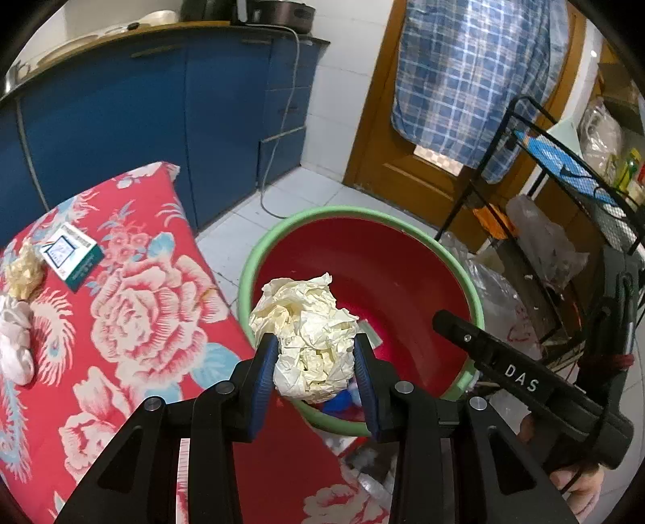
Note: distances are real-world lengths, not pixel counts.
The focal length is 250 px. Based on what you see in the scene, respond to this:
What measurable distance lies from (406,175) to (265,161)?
0.710m

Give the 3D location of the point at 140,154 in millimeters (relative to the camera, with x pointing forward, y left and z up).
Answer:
(490, 479, 328)

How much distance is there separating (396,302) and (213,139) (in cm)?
77.9

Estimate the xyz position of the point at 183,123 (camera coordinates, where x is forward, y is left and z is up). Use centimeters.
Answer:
(56.0, 39.7, 45.3)

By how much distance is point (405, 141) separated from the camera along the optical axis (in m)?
1.040

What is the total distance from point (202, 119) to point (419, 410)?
865 millimetres

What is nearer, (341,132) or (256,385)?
(256,385)

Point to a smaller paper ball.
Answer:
(23, 272)

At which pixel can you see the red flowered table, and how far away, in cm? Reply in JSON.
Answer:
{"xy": [133, 322], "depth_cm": 14.6}

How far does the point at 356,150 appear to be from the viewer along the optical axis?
1.183 metres

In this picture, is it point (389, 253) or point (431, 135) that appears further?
point (431, 135)

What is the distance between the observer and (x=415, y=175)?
1.134m

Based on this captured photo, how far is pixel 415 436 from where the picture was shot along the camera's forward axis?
52 millimetres

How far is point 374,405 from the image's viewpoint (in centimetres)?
7.1

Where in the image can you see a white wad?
(14, 342)

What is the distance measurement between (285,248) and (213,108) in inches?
27.19

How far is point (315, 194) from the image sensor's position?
125.9 cm

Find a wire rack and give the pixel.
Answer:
(556, 169)

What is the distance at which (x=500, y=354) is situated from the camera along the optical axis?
3.42 inches

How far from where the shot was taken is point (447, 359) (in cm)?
24.8

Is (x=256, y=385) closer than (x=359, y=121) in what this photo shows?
Yes
